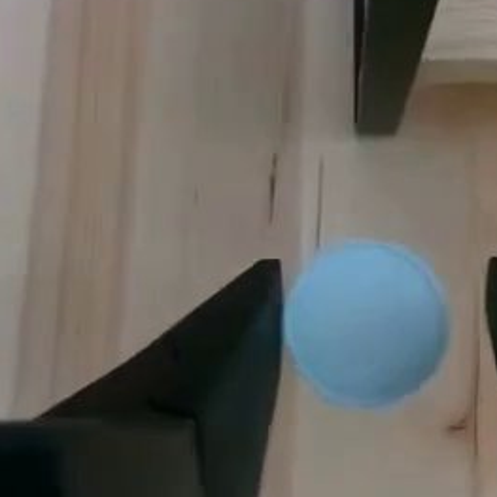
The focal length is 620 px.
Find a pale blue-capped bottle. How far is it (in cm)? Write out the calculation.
Position in the image: (367, 324)
Edges: (366, 240), (366, 407)
Size in the image = 407 - 240 = 167 px
Actual size: about 2.5 cm
Depth = focal length * actual size / size in the image = 620 * 2.5 / 167 = 9.3 cm
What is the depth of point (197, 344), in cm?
7.3
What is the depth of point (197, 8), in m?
0.174
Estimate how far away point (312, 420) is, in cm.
15.3
